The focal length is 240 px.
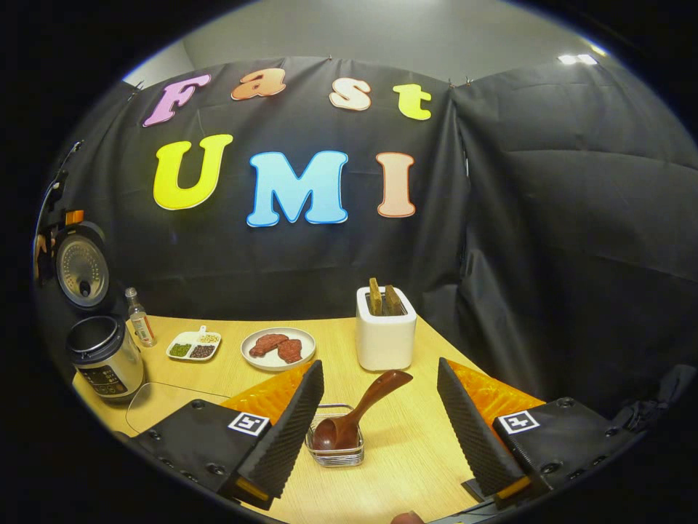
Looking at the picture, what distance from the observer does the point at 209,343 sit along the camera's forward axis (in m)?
0.537

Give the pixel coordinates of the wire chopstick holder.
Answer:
(336,447)

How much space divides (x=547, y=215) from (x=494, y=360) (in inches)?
24.75

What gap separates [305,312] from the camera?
2.835 feet

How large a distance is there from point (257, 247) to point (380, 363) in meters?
0.590

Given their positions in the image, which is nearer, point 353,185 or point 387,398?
point 387,398

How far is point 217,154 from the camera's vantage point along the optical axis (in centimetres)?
66.1

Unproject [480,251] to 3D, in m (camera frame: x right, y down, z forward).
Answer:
(0.531, -0.051, 0.842)

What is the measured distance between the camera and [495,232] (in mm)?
761

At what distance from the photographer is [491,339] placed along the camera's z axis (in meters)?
0.709

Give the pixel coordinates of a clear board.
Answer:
(160,400)

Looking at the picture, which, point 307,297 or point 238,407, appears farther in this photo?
point 307,297

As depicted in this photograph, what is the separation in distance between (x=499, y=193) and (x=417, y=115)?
54.4 cm

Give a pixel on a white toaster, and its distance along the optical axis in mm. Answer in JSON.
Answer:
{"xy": [385, 331], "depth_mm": 437}

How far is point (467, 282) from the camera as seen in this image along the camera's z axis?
854 millimetres

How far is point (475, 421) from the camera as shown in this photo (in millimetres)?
62

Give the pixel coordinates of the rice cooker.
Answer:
[103,356]

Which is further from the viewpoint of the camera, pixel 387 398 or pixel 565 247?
pixel 565 247

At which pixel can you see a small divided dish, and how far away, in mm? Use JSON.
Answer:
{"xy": [194, 346], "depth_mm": 511}

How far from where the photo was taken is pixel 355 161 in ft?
2.674

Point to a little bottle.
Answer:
(140, 318)

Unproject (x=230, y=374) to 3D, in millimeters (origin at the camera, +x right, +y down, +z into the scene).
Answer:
(-289, 291, 434)

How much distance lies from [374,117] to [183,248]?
36.92 inches
